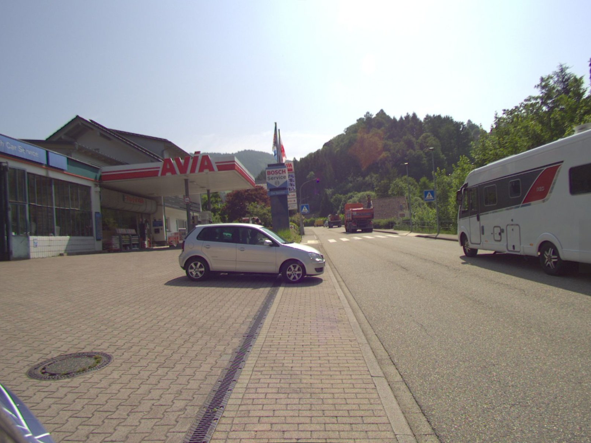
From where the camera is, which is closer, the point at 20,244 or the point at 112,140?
the point at 20,244

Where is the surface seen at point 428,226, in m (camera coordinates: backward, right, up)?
(-33.21, 12.08, -0.40)

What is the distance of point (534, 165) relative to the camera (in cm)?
812

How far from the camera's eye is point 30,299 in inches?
278

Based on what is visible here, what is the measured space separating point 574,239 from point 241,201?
49.4 m

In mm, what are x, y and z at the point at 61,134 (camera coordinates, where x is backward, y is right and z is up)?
(-28317, -17665, 6438)

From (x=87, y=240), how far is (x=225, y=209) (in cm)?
3476

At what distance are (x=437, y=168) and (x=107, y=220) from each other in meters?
27.1

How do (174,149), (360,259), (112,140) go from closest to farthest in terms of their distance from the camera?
(360,259) < (112,140) < (174,149)

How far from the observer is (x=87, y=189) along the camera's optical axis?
21.3 m

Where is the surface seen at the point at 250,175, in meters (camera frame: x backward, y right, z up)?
(-27.46, -3.29, 3.30)

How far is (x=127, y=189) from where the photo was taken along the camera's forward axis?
2411cm

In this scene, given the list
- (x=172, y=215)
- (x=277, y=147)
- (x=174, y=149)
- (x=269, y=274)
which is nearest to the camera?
(x=269, y=274)

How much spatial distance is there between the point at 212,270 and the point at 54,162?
1305 cm

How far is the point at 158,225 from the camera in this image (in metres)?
29.4

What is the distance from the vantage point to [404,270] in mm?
10367

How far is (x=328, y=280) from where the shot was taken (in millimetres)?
9803

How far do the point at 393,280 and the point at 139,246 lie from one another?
21.5 m

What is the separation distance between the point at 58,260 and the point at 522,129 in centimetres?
2113

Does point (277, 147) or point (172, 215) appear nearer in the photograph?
point (277, 147)

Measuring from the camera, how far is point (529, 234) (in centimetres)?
838

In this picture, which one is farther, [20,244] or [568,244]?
[20,244]

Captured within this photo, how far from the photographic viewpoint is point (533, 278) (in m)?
7.31
